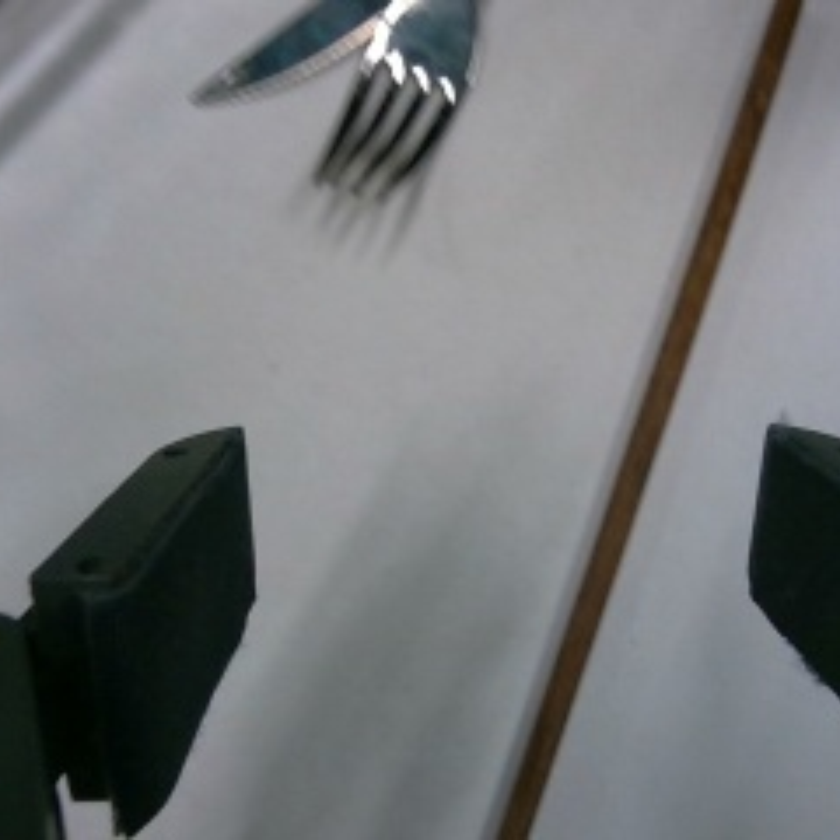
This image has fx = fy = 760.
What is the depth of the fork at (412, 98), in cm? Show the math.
True span ~ 2.3 cm
Opposite edges: (359, 77), (453, 115)
Span in pixels = sqrt((453 - 359)**2 + (115 - 77)**2) = 101 px
Distance from the camera = focal length * true span / span in pixels = 760 * 2.3 / 101 = 17.3 cm
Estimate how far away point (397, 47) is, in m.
0.176
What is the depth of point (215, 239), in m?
0.159
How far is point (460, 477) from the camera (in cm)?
14.8
